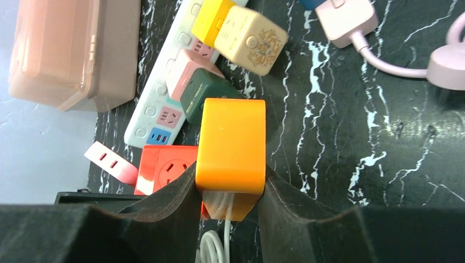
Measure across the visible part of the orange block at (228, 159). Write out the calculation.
Real span ≈ 3.1 cm
Endpoints: (197, 158), (265, 161)
Apparent span = √((265 − 197)² + (161 − 158)²) = 68 px
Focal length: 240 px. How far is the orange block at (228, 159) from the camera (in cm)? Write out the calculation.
Depth = focal length × real span ÷ apparent span = 240 × 3.1 ÷ 68 = 10.9 cm
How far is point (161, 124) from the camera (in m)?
0.399
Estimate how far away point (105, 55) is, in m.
0.508
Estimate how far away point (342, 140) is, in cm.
24.2
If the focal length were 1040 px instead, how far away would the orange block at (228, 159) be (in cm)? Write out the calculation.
Depth = focal length × real span ÷ apparent span = 1040 × 3.1 ÷ 68 = 47.4 cm
